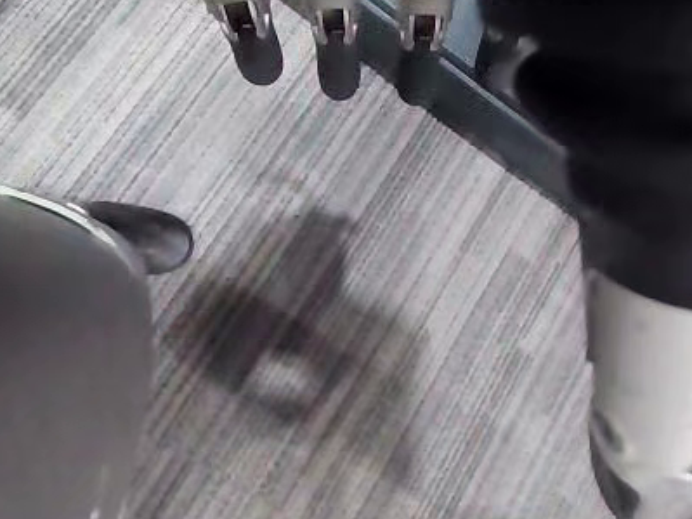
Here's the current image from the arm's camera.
how far behind the spot at pixel x=2, y=486, depth-wise, is the spot at pixel x=195, y=467? A rough figure will do.
40cm farther.

Farther one, the spot at pixel x=339, y=351 or the spot at pixel x=652, y=80?
The spot at pixel x=339, y=351 is more distant.

What's the straight distance from the spot at pixel x=684, y=240 over to the spot at pixel x=550, y=118? A rough figure will do.
Somewhere around 3cm.

